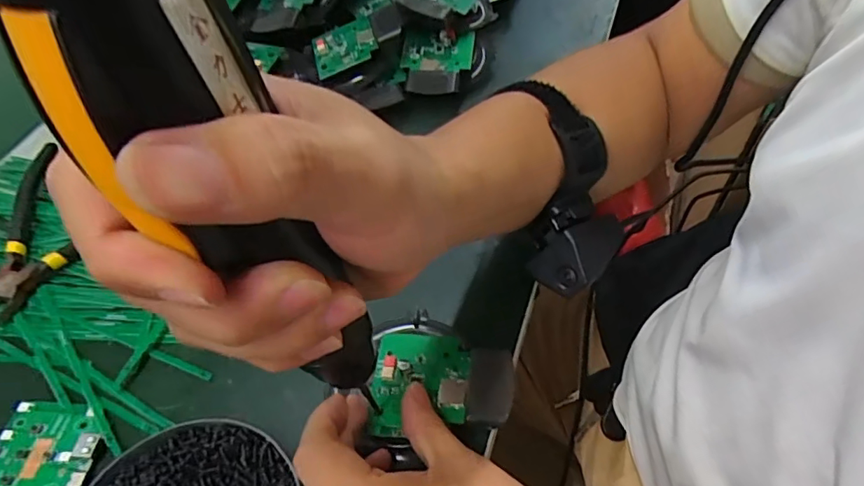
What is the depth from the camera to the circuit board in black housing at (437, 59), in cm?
42.5
